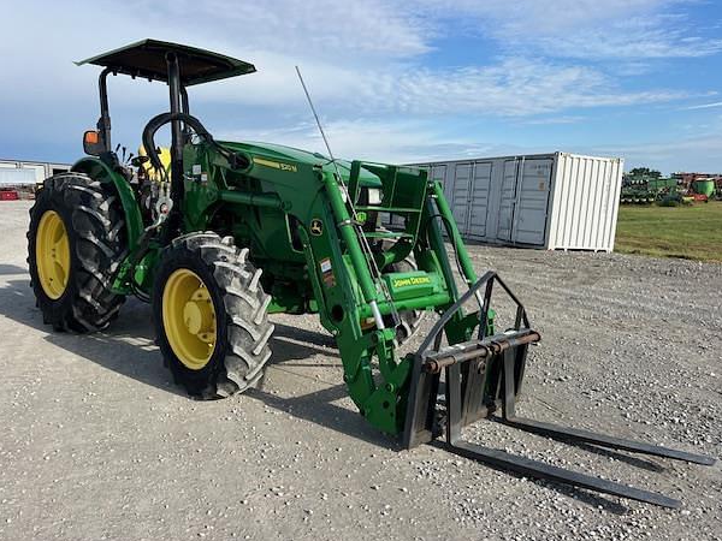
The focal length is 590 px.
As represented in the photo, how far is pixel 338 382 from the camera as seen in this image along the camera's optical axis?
503cm

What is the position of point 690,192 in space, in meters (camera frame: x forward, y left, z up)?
(42.16, -23.47, 5.54)

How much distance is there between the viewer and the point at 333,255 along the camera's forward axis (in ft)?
13.8

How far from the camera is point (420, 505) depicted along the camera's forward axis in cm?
317

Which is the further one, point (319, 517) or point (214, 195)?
point (214, 195)

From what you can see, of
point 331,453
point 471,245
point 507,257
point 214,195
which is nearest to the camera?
point 331,453

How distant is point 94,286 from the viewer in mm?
5888

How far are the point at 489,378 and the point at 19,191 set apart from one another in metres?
47.9

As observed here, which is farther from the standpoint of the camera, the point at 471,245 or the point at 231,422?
the point at 471,245

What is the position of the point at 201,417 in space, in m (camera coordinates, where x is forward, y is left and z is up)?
(4.20, 1.13, -1.05)

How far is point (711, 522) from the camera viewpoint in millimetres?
3097

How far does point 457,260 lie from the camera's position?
5007 mm

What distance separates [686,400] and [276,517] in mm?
3614

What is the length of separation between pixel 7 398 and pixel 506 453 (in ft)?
12.0

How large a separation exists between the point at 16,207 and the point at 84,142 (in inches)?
1118

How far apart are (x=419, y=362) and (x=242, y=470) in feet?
4.02

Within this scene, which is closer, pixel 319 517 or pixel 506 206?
pixel 319 517

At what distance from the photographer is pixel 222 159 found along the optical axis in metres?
5.26

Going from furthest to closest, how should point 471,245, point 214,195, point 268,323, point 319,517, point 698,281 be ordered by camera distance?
1. point 471,245
2. point 698,281
3. point 214,195
4. point 268,323
5. point 319,517

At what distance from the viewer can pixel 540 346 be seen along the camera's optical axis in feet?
20.8

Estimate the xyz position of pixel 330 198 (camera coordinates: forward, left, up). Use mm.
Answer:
(4291, 222, 520)

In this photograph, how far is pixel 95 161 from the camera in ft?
21.3

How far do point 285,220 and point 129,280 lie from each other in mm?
1984
